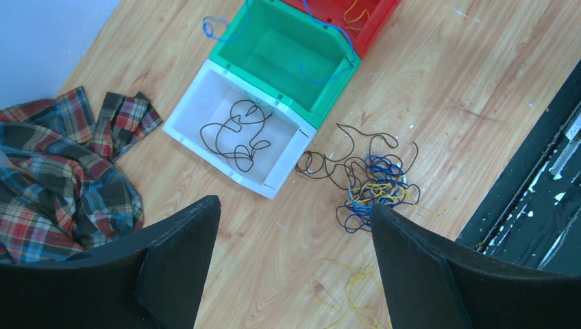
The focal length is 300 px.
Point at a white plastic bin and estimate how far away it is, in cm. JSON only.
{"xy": [216, 89], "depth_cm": 45.7}
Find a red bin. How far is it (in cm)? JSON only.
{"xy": [360, 16], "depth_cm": 46.3}
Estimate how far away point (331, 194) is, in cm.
44.7
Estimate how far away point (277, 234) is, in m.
0.454
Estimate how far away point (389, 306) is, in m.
0.116
